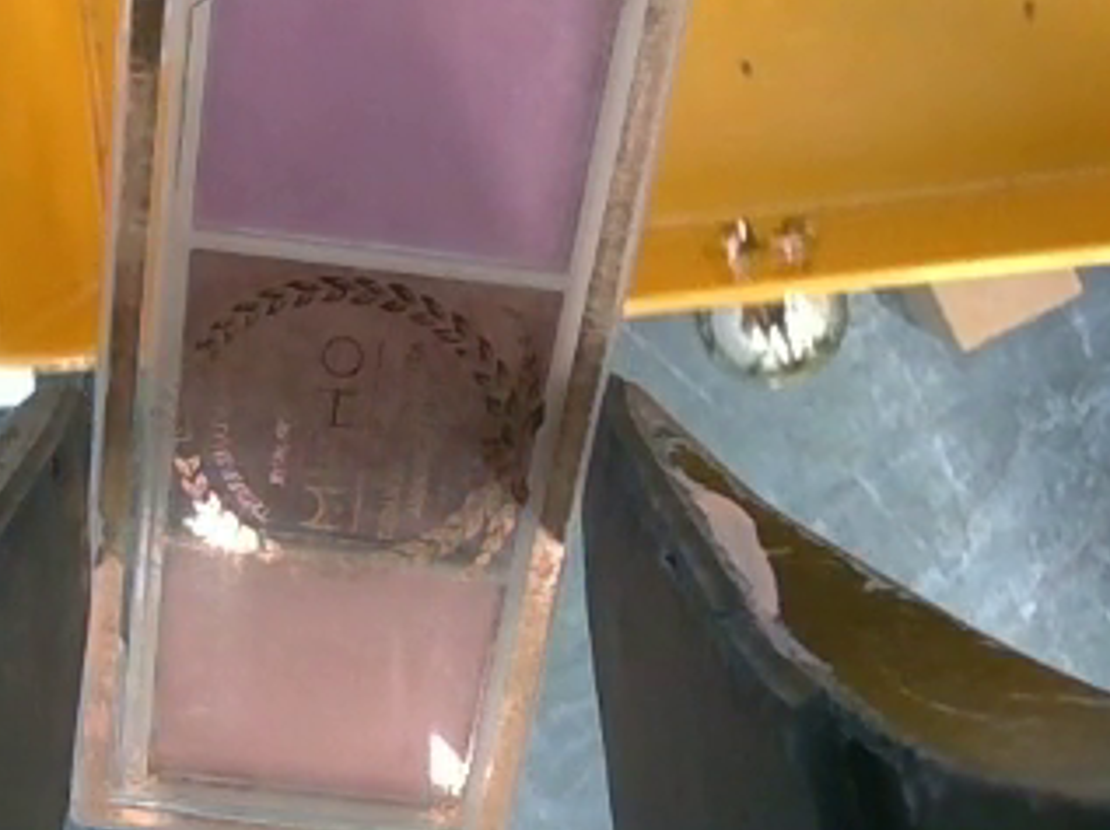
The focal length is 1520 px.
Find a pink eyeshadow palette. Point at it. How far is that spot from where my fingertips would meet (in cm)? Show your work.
Where the fingertips would meet: pixel (339, 404), depth: about 14.9 cm
Pink eyeshadow palette: pixel (404, 8), depth: about 12.3 cm
Forward = object depth - fingertip depth = 12.3 - 14.9 = -2.6 cm
Right of the fingertips: about 0.6 cm
Down from the fingertips: about -3.5 cm
Distance = sqrt(forward^2 + right^2 + down^2) = sqrt((-2.6)^2 + 0.6^2 + (-3.5)^2) = 4.4 cm
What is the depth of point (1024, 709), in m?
0.070
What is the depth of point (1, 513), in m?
0.103
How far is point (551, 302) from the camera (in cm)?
13.4
